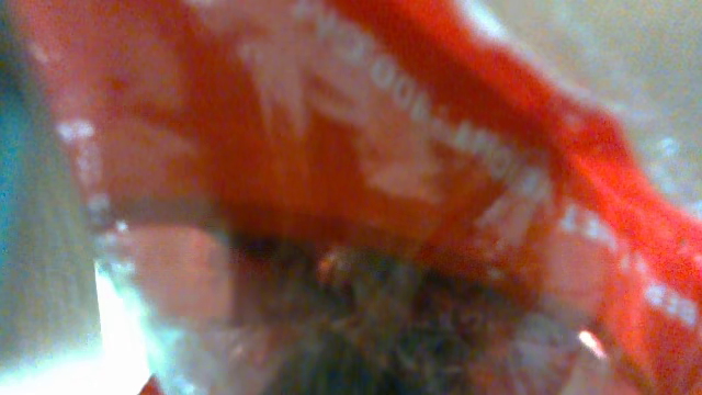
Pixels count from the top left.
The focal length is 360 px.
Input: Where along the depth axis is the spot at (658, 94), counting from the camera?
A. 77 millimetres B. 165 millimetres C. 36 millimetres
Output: B
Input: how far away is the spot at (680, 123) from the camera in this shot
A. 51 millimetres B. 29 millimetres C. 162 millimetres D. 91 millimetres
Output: C
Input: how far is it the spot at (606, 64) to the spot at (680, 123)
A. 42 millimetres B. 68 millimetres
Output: A
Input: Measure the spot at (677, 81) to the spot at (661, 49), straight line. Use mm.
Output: 17 millimetres
